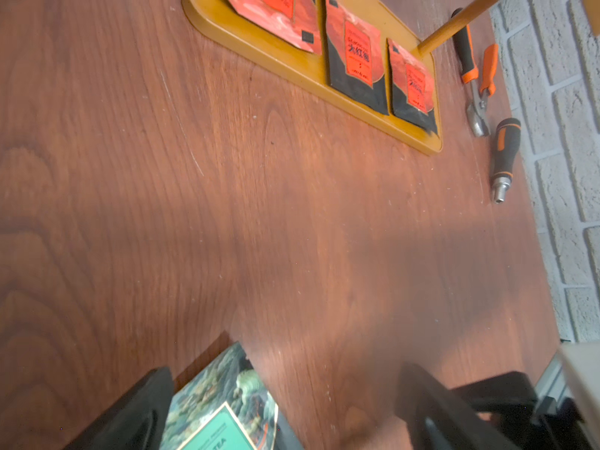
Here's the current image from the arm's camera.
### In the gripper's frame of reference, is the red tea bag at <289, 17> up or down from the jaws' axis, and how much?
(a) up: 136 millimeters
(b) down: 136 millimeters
(a)

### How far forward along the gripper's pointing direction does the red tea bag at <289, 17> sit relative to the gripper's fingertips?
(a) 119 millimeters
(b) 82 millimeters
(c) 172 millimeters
(c)

